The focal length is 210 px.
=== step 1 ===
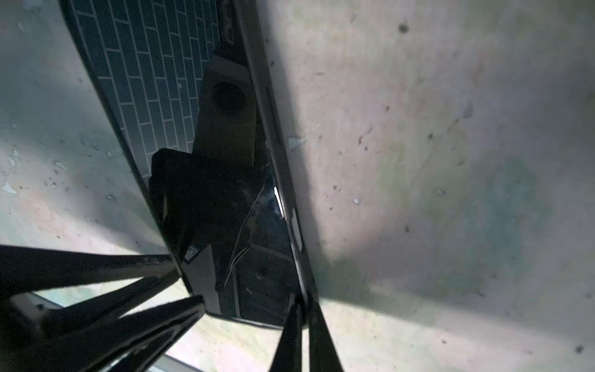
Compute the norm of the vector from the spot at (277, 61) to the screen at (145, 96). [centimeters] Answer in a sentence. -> Measured in 3D, the distance from the spot at (277, 61) to the screen at (145, 96) is 5.7 cm.
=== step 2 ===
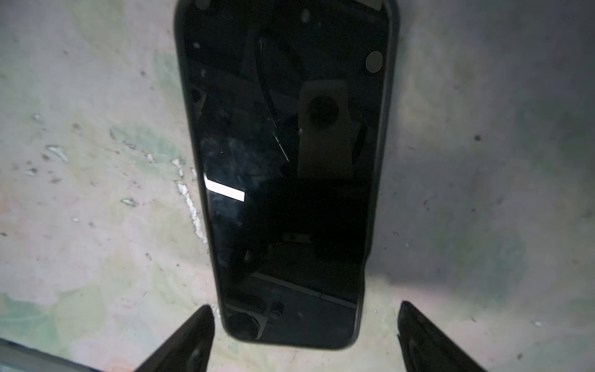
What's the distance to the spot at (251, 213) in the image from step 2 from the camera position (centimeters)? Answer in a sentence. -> Relative to the camera, the spot at (251, 213) in the image from step 2 sits at a depth of 9.9 cm.
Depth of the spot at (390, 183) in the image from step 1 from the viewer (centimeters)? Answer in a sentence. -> The camera depth at the spot at (390, 183) in the image from step 1 is 7.5 cm.
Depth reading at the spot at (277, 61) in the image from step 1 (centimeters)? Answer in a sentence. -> The camera depth at the spot at (277, 61) in the image from step 1 is 7.0 cm.
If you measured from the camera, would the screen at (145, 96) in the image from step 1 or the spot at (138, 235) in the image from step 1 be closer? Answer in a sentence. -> Depth-wise, of the screen at (145, 96) in the image from step 1 and the spot at (138, 235) in the image from step 1, the nearer is the screen at (145, 96) in the image from step 1.
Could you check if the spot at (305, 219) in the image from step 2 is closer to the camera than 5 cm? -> No
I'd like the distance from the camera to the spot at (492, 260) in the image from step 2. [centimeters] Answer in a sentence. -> Seen from the camera, the spot at (492, 260) in the image from step 2 lies at a depth of 10.0 cm.
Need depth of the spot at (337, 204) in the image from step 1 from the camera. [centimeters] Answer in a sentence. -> The depth of the spot at (337, 204) in the image from step 1 is 8.3 cm.
